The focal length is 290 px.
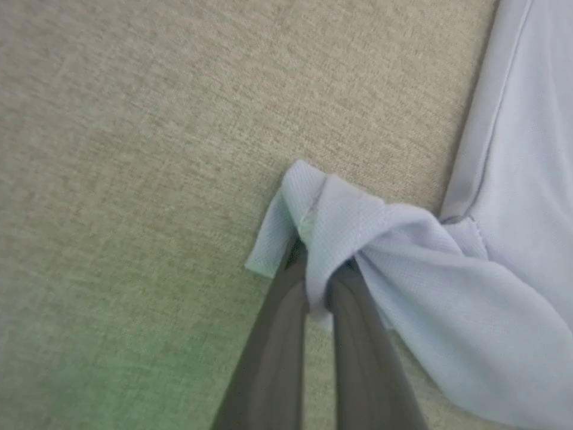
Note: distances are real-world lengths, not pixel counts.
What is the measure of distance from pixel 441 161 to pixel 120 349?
0.13m

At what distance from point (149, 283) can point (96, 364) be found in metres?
0.03

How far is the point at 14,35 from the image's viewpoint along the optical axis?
0.08 meters

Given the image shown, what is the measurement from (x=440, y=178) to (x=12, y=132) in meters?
0.14

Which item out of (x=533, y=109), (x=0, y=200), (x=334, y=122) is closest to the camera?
(x=0, y=200)

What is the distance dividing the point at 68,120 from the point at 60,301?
50mm

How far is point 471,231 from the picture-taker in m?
0.11

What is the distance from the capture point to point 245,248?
96 millimetres

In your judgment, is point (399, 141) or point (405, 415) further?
point (399, 141)

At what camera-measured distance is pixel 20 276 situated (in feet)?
0.27

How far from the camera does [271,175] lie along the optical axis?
9.7 cm

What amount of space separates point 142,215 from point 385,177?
0.08 metres

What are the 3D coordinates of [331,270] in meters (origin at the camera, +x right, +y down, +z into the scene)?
(0.012, 0.015, 0.077)

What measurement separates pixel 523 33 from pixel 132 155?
17.8 cm

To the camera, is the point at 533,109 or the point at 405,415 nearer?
the point at 405,415

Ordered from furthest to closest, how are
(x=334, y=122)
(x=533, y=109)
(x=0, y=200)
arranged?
1. (x=533, y=109)
2. (x=334, y=122)
3. (x=0, y=200)

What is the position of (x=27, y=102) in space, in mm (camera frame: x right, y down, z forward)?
(-70, -31, 80)

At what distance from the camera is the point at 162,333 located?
0.09m

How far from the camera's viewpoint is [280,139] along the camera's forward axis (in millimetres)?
98

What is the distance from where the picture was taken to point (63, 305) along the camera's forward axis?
0.08m

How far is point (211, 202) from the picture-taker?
93mm

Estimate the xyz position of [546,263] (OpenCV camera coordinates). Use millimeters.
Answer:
(131, 25, 136)

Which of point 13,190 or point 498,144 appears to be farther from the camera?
point 498,144
